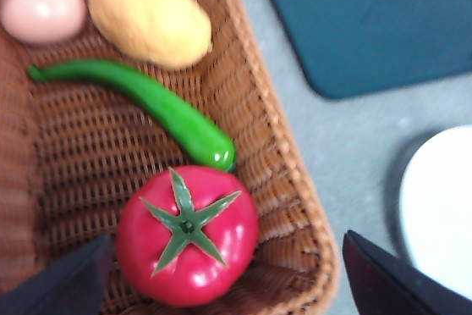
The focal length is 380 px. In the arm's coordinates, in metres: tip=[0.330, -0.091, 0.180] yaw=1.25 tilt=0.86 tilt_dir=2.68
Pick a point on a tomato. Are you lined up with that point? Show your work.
Tomato: at (189, 236)
Spot straight below the gripper: (205, 285)
Offset right in the picture ~ -0.009 m
Offset up in the picture ~ 0.022 m
Picture right, in the arm's axes = (cos(yaw), sin(yaw)) = (cos(1.25), sin(1.25)) = (0.315, 0.949)
Picture up, in the arm's axes = (-sin(yaw), cos(yaw)) = (-0.949, 0.315)
Move = offset right * picture right + offset up * picture up = -0.009 * (0.315, 0.949) + 0.022 * (-0.949, 0.315) = (-0.024, -0.002) m
Goal = tip + move = (0.330, -0.091) + (-0.024, -0.002) = (0.306, -0.093) m
Distance to move = sqrt((-0.024)**2 + (-0.002)**2) = 0.024 m
Lined up (within 0.02 m)? 0.024 >= 0.02, so no
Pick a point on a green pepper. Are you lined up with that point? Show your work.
Green pepper: at (143, 100)
Spot straight below the gripper: (205, 285)
Offset right in the picture ~ -0.044 m
Offset up in the picture ~ 0.127 m
Picture right, in the arm's axes = (cos(yaw), sin(yaw)) = (cos(1.25), sin(1.25)) = (0.315, 0.949)
Picture up, in the arm's axes = (-sin(yaw), cos(yaw)) = (-0.949, 0.315)
Move = offset right * picture right + offset up * picture up = -0.044 * (0.315, 0.949) + 0.127 * (-0.949, 0.315) = (-0.134, -0.002) m
Goal = tip + move = (0.330, -0.091) + (-0.134, -0.002) = (0.196, -0.093) m
Distance to move = sqrt((-0.134)**2 + (-0.002)**2) = 0.134 m
Lined up (within 0.02 m)? 0.134 >= 0.02, so no
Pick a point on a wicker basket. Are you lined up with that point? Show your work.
Wicker basket: at (286, 160)
Spot straight below the gripper: (205, 285)
Offset right in the picture ~ 0.050 m
Offset up in the picture ~ 0.078 m
Picture right, in the arm's axes = (cos(yaw), sin(yaw)) = (cos(1.25), sin(1.25)) = (0.315, 0.949)
Picture up, in the arm's axes = (-sin(yaw), cos(yaw)) = (-0.949, 0.315)
Move = offset right * picture right + offset up * picture up = 0.050 * (0.315, 0.949) + 0.078 * (-0.949, 0.315) = (-0.058, 0.072) m
Goal = tip + move = (0.330, -0.091) + (-0.058, 0.072) = (0.272, -0.019) m
Distance to move = sqrt((-0.058)**2 + 0.072**2) = 0.092 m
Lined up (within 0.02 m)? 0.092 >= 0.02, so no
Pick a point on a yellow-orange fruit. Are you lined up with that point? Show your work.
Yellow-orange fruit: at (150, 12)
Spot straight below the gripper: (205, 285)
Offset right in the picture ~ -0.043 m
Offset up in the picture ~ 0.177 m
Picture right, in the arm's axes = (cos(yaw), sin(yaw)) = (cos(1.25), sin(1.25)) = (0.315, 0.949)
Picture up, in the arm's axes = (-sin(yaw), cos(yaw)) = (-0.949, 0.315)
Move = offset right * picture right + offset up * picture up = -0.043 * (0.315, 0.949) + 0.177 * (-0.949, 0.315) = (-0.182, 0.015) m
Goal = tip + move = (0.330, -0.091) + (-0.182, 0.015) = (0.148, -0.076) m
Distance to move = sqrt((-0.182)**2 + 0.015**2) = 0.183 m
Lined up (within 0.02 m)? 0.183 >= 0.02, so no
